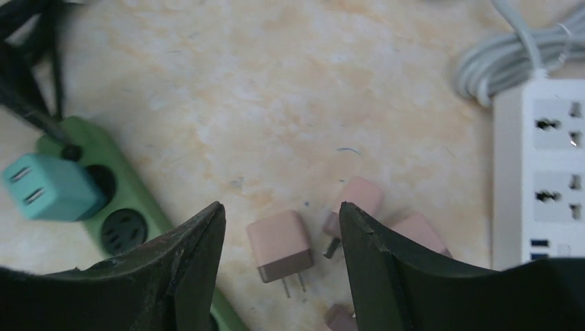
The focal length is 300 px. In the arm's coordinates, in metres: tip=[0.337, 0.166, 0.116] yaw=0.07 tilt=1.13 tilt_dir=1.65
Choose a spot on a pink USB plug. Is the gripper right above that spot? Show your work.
Pink USB plug: pixel (276, 234)
Spot straight below the gripper: (288, 221)
Offset right in the picture ≈ -0.008 m
Offset up in the picture ≈ -0.009 m
Picture right, in the arm's axes = (cos(yaw), sin(yaw)) = (cos(0.07), sin(0.07)) = (0.998, 0.070)
Picture up, in the arm's axes = (-sin(yaw), cos(yaw)) = (-0.070, 0.998)
Move = offset right × picture right + offset up × picture up = -0.008 × (0.998, 0.070) + (-0.009) × (-0.070, 0.998) = (-0.007, -0.010) m
Goal = tip + move = (0.337, 0.166) + (-0.007, -0.010) = (0.330, 0.156) m
Distance to move = √((-0.007)² + (-0.010)²) = 0.012 m
Lined up (within 0.02 m)? 0.012 < 0.02, so yes
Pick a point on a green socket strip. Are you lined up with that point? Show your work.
Green socket strip: pixel (139, 214)
Spot straight below the gripper: (288, 221)
Offset right in the picture ≈ -0.113 m
Offset up in the picture ≈ 0.005 m
Picture right, in the arm's axes = (cos(yaw), sin(yaw)) = (cos(0.07), sin(0.07)) = (0.998, 0.070)
Picture up, in the arm's axes = (-sin(yaw), cos(yaw)) = (-0.070, 0.998)
Move = offset right × picture right + offset up × picture up = -0.113 × (0.998, 0.070) + 0.005 × (-0.070, 0.998) = (-0.113, -0.003) m
Goal = tip + move = (0.337, 0.166) + (-0.113, -0.003) = (0.224, 0.163) m
Distance to move = √((-0.113)² + (-0.003)²) = 0.113 m
Lined up (within 0.02 m)? 0.113 ≥ 0.02, so no
